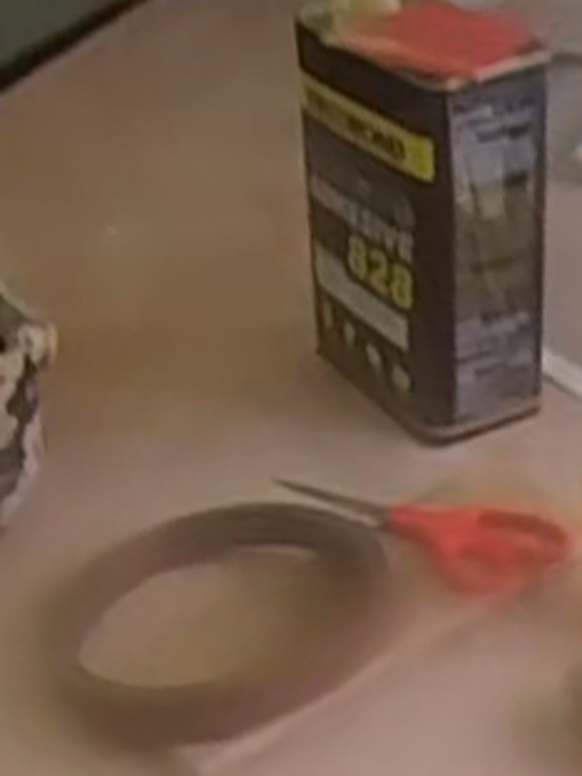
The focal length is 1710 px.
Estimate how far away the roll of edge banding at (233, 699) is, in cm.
92.6
